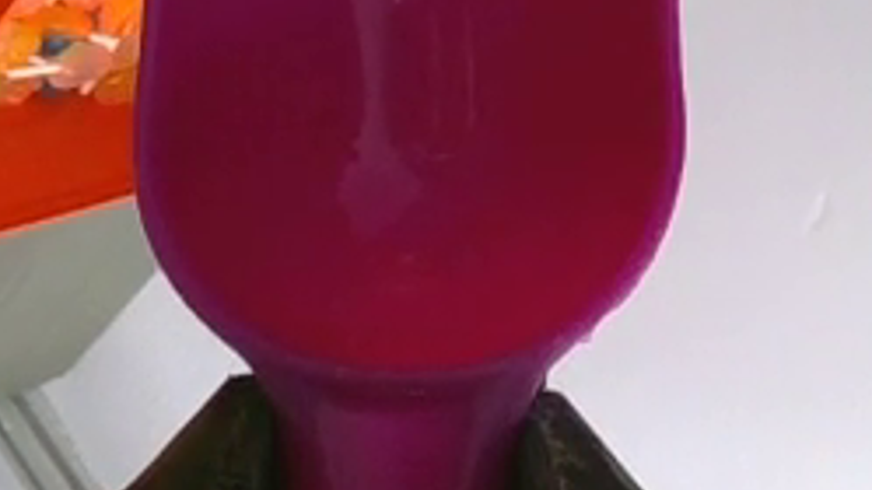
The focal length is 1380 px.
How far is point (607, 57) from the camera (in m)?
0.119
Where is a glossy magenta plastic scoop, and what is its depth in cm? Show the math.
Pixel: (414, 106)
Opposite edges: (162, 260), (646, 260)
Span in the image = 646 − 162 = 484 px
Actual span ≈ 4.2 cm
Distance = focal length × actual span / span in the image = 1380 × 4.2 / 484 = 12.0 cm
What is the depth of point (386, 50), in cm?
11.8
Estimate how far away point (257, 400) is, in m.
0.121
